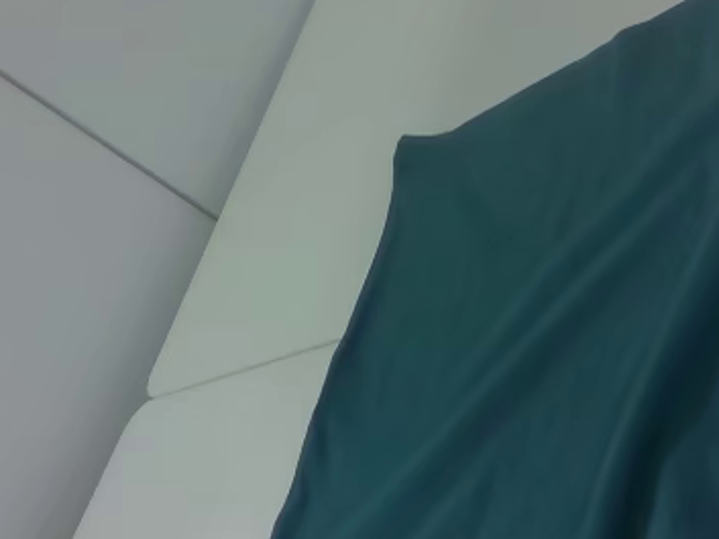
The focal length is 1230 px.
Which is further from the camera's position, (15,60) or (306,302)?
(15,60)

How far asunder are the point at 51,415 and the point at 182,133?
27.5 cm

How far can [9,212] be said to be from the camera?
99.2cm

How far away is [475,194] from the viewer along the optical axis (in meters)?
0.70

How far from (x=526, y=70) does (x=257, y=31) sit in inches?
18.02

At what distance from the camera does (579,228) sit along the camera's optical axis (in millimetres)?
604

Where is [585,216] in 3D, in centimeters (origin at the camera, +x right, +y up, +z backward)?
(10.8, 2.6, -60.5)

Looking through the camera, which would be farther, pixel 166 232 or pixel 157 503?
pixel 166 232

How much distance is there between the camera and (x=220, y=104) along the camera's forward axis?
1108 millimetres

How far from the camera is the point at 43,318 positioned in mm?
995

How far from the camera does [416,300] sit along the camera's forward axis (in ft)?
2.27

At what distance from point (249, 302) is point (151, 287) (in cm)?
18.3

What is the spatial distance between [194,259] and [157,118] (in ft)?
0.42

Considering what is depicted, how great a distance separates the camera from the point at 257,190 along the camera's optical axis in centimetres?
100.7

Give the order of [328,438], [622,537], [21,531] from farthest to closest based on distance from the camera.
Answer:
1. [21,531]
2. [328,438]
3. [622,537]

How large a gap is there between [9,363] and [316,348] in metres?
0.33

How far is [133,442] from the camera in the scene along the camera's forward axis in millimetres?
927

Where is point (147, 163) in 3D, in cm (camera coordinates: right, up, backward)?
(-18.4, 9.2, -106.2)

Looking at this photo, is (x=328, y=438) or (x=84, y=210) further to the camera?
(x=84, y=210)

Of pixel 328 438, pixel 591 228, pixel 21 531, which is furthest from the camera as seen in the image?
pixel 21 531

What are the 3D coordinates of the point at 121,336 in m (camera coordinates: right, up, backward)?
(-0.200, -0.057, -1.027)

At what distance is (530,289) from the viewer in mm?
606

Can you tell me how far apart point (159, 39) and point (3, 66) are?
14.6cm
